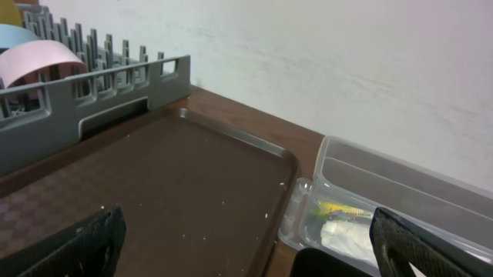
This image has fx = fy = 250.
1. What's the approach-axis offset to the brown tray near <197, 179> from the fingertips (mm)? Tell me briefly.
Estimated 235 mm.
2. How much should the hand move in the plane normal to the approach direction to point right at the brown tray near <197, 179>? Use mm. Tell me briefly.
Shift 70 mm left and 137 mm down.
